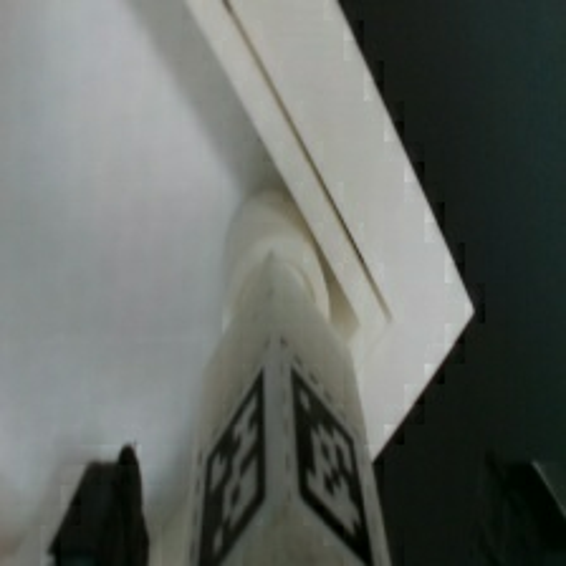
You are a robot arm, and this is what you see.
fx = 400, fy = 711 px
depth check: the spot at 238,246 vs the spot at 16,430, which is farther

spot at 16,430

What's the z-distance of the spot at 395,375 from the camera? [cm]

13.1

Say how far the spot at 188,165 is from the spot at 264,165. [cm]

2.5

Camera distance of the spot at 180,92? [cm]

12.8

From where this photo was taken, how far away is the spot at 264,165? [cm]

13.6

From the camera's point of view, is the spot at 188,165 or the spot at 168,524 farther away?

spot at 168,524

What is the distance between the spot at 168,524 and the spot at 180,92, measured point to point? [cm]

9.8

